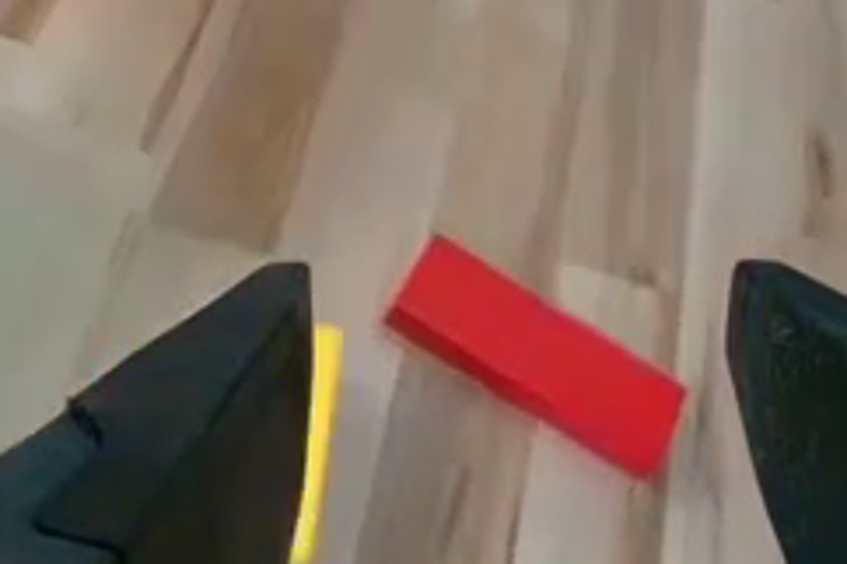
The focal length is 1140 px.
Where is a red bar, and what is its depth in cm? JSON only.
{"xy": [530, 355], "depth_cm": 33.1}
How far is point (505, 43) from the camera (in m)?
0.41
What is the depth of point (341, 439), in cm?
31.6
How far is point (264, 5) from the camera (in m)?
0.38
